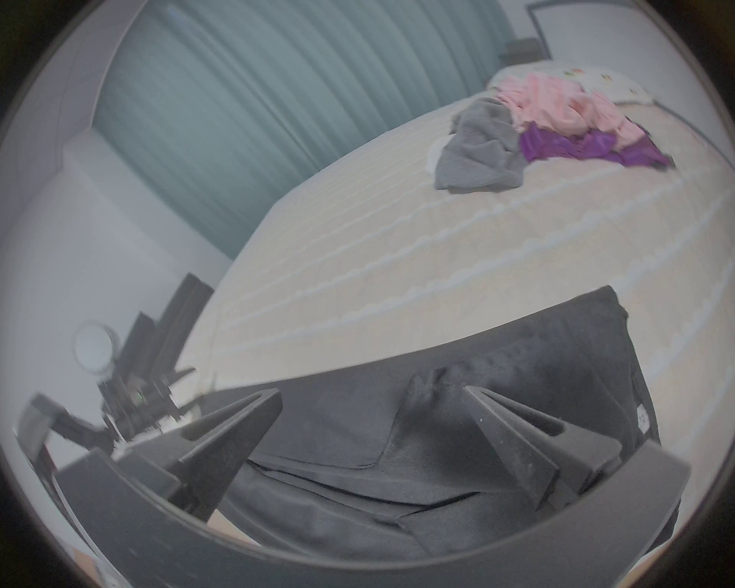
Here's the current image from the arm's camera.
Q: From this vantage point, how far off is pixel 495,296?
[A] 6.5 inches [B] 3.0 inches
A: [A] 6.5 inches
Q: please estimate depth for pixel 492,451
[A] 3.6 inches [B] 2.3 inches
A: [A] 3.6 inches
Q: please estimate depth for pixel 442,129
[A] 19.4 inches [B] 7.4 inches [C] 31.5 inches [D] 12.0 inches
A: [A] 19.4 inches
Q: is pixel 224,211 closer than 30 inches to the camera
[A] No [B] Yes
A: [A] No
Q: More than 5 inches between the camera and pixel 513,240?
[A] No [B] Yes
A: [B] Yes
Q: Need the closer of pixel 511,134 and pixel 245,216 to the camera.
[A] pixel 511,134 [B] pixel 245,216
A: [A] pixel 511,134
